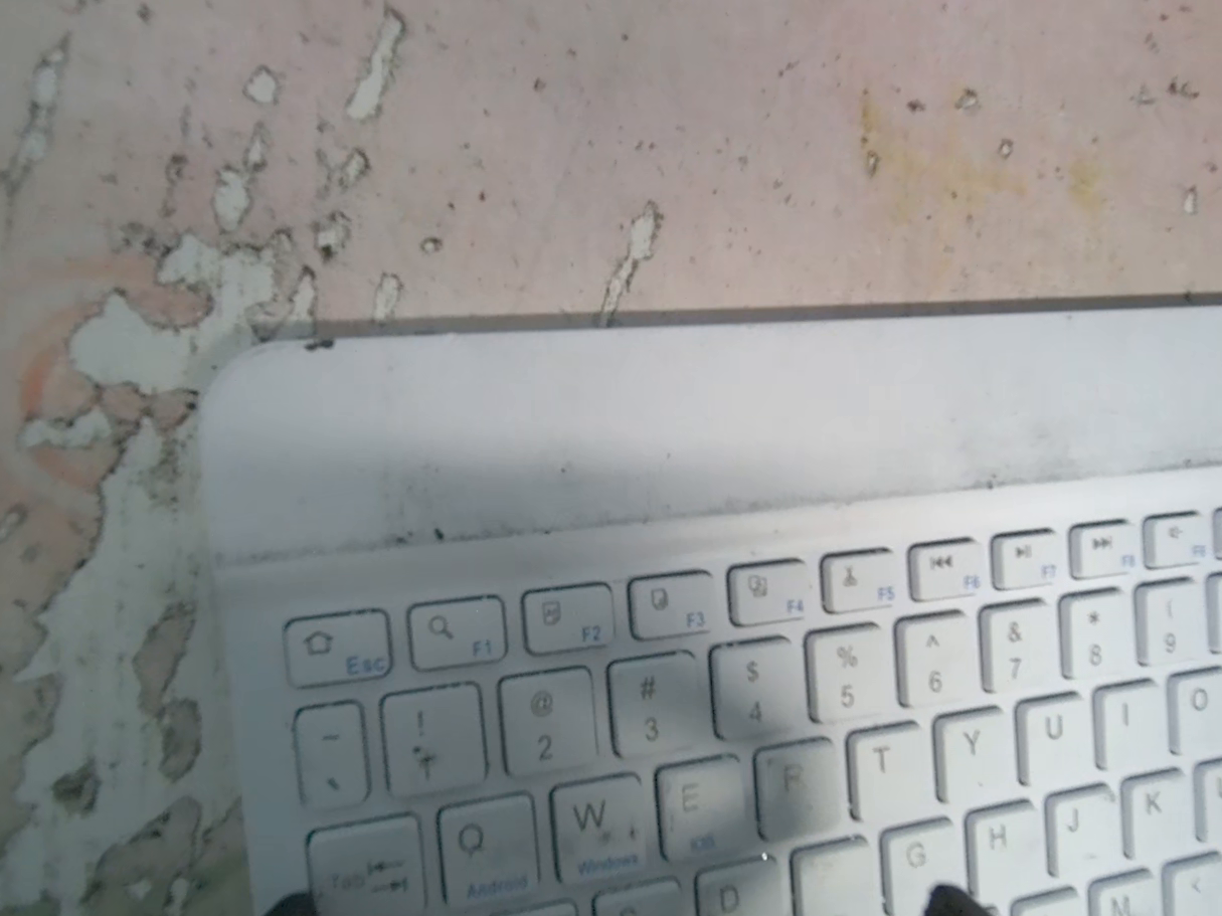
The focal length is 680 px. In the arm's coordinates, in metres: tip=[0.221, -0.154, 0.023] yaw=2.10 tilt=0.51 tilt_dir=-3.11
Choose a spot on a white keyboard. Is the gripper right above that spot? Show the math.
White keyboard: at (627, 763)
Where the gripper would land: (625, 869)
Gap right in the image ≈ 0.001 m
Gap up in the image ≈ 0.013 m
Image right, in the arm's axes = (cos(yaw), sin(yaw)) = (cos(2.10), sin(2.10)) = (-0.505, 0.863)
Image up, in the arm's axes = (-sin(yaw), cos(yaw)) = (-0.863, -0.505)
Move = gap right · image right + gap up · image up = 0.001 · (-0.505, 0.863) + 0.013 · (-0.863, -0.505) = (-0.012, -0.006) m
Goal = tip + move = (0.221, -0.154) + (-0.012, -0.006) = (0.209, -0.160) m
Length of the move = √((-0.012)² + (-0.006)²) = 0.013 m
Lined up (within 0.02 m)? 0.013 < 0.02, so yes
